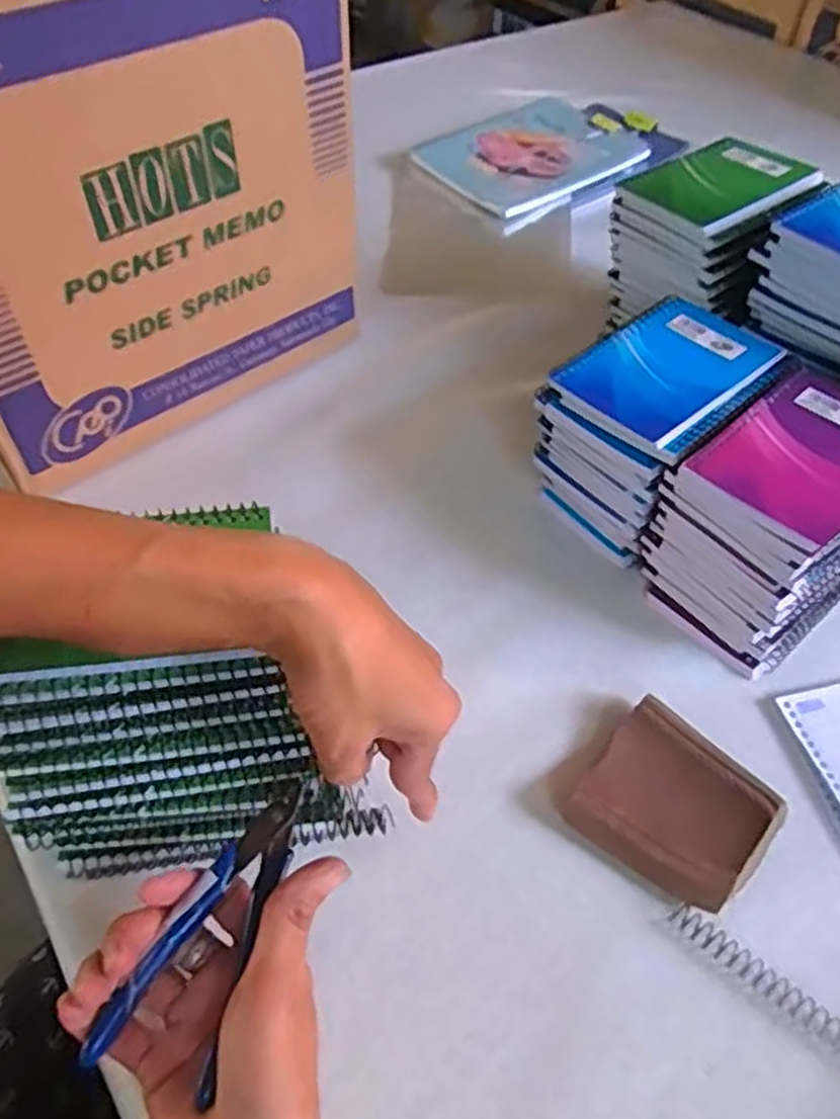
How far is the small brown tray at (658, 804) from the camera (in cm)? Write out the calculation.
Edge pixels: (601, 751), (758, 867)
Actual span ≈ 10.1 cm
Span in pixels = √((758 − 601)² + (867 − 751)²) = 195 px
Focal length ≈ 800 px
Distance = focal length × actual span ÷ span in pixels = 800 × 10.1 ÷ 195 = 41.4 cm
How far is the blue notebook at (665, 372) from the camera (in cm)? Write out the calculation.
Edge pixels: (547, 384), (785, 351)
Actual span ≈ 14.5 cm
Span in pixels = √((785 − 547)² + (384 − 351)²) = 240 px
Distance = focal length × actual span ÷ span in pixels = 800 × 14.5 ÷ 240 = 48.3 cm
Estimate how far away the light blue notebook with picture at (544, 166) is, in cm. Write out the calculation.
Edge pixels: (410, 158), (650, 150)
Actual span ≈ 26.1 cm
Span in pixels = √((650 − 410)² + (158 − 150)²) = 240 px
Distance = focal length × actual span ÷ span in pixels = 800 × 26.1 ÷ 240 = 87.0 cm
